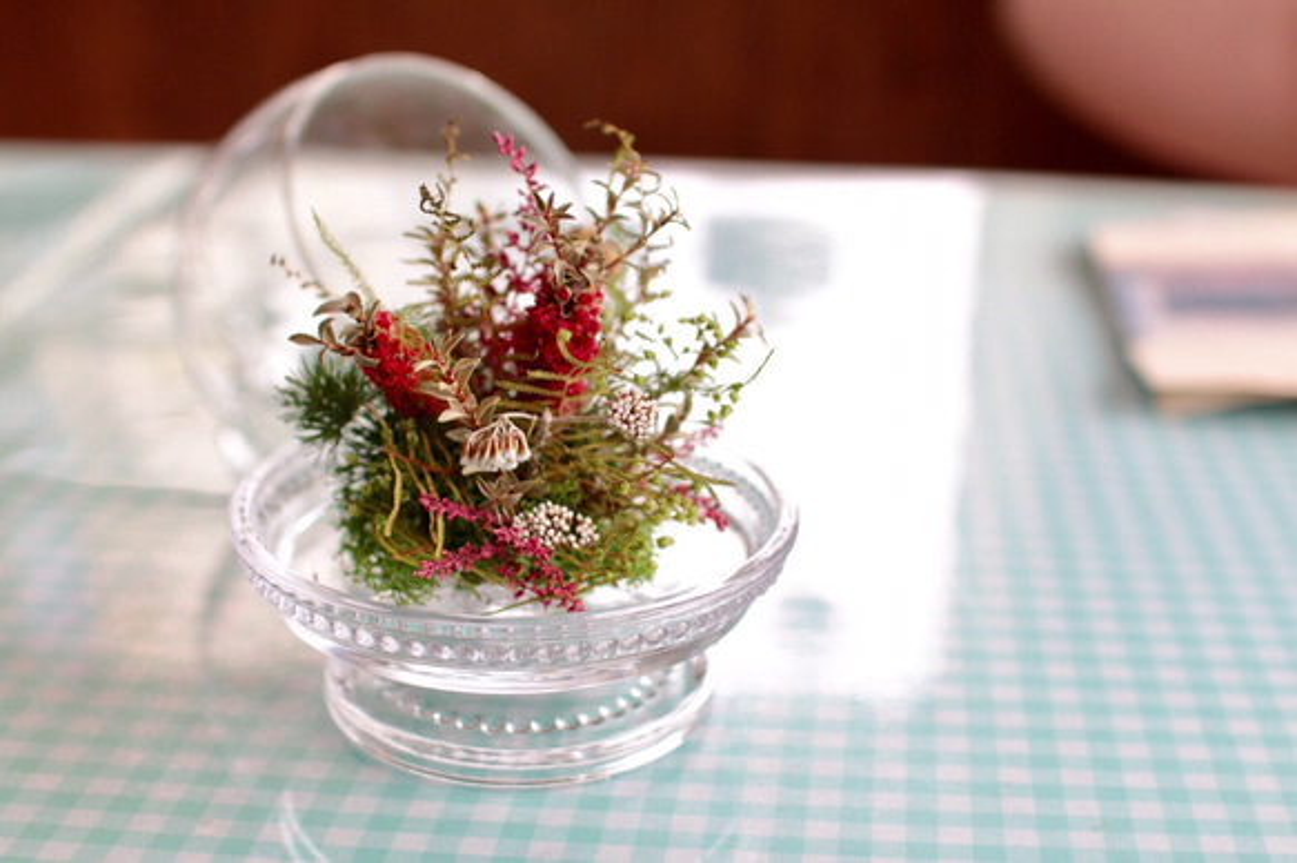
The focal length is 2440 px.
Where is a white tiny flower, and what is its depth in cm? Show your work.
Position in the image: (557, 526)
Edge pixels: (515, 517), (597, 534)
Apparent size = √((597 - 515)² + (534 - 517)²) = 84 px
True size ≈ 1.5 cm
Distance = focal length × true size / apparent size = 2440 × 1.5 / 84 = 43.6 cm
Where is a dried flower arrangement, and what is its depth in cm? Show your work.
Position in the image: (517, 397)
Edge pixels: (370, 583), (672, 196)
Apparent size = √((672 - 370)² + (583 - 196)²) = 491 px
True size ≈ 9.1 cm
Distance = focal length × true size / apparent size = 2440 × 9.1 / 491 = 45.2 cm
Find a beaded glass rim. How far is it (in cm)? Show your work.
Position in the image: (483, 628)
Edge pixels: (248, 574), (768, 583)
Apparent size = √((768 - 248)² + (583 - 574)²) = 520 px
True size ≈ 9.6 cm
Distance = focal length × true size / apparent size = 2440 × 9.6 / 520 = 45.0 cm
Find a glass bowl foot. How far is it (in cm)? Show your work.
Position in the image: (517, 726)
Edge pixels: (334, 721), (704, 712)
Apparent size = √((704 - 334)² + (721 - 712)²) = 370 px
True size ≈ 7.1 cm
Distance = focal length × true size / apparent size = 2440 × 7.1 / 370 = 46.8 cm
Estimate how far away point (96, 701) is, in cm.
48.5
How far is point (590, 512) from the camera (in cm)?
45.7
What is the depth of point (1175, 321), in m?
0.680
